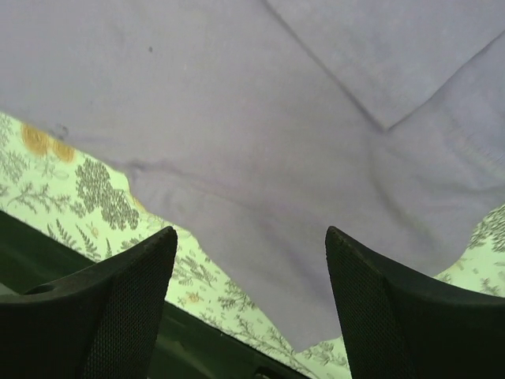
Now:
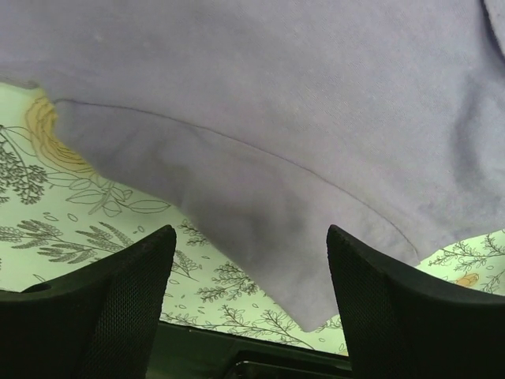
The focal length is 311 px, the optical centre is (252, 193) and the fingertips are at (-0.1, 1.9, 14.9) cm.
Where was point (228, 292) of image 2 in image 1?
[237, 304]
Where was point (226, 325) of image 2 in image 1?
[243, 335]
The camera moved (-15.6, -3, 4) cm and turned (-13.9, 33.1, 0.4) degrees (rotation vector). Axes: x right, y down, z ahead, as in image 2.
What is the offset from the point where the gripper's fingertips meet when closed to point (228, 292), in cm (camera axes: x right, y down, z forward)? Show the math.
Same point in image 1: (237, 304)
Lens distortion: small
Without the rotation = (237, 304) rotated by (13.9, -33.1, -0.4) degrees = (35, 238)
Parallax in x = 35 - 228 = -193 px
Pixels from centre = 35 - 252 = -217 px
Depth = (focal length × move right - pixels from centre × move ahead) / parallax = (311 × (-15.6) - (-217) × 4) / (-193) = (-4851.6 - (-868)) / (-193) = -3983.6 / (-193) = 20.6 cm
Right of the camera = (x - centre x) × depth / focal length = (228 - 252) × 20.6 / 311 = -1.6 cm
Down from the camera = (y - centre y) × depth / focal length = (292 - 193) × 20.6 / 311 = 6.6 cm
Offset = (right, down, depth) - fingertips = (-1.6, 6.6, 20.6) - (-0.1, 1.9, 14.9) = (-1.5, 4.7, 5.7) cm
If I closed now, would that point be between the fingertips? no
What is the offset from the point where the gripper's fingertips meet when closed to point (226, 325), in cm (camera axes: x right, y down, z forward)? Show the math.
Same point in image 1: (243, 335)
Lens distortion: small
Without the rotation = (243, 335) rotated by (13.9, -33.1, -0.4) degrees = (47, 269)
Parallax in x = 47 - 226 = -179 px
Pixels from centre = 47 - 252 = -205 px
Depth = (focal length × move right - pixels from centre × move ahead) / parallax = (311 × (-15.6) - (-205) × 4) / (-179) = (-4851.6 - (-820)) / (-179) = -4031.6 / (-179) = 22.5 cm
Right of the camera ≈ -1.9 cm
Down from the camera ≈ 9.7 cm
Offset = (right, down, depth) - fingertips = (-1.9, 9.7, 22.5) - (-0.1, 1.9, 14.9) = (-1.8, 7.8, 7.6) cm
If I closed now, would that point be between the fingertips? no
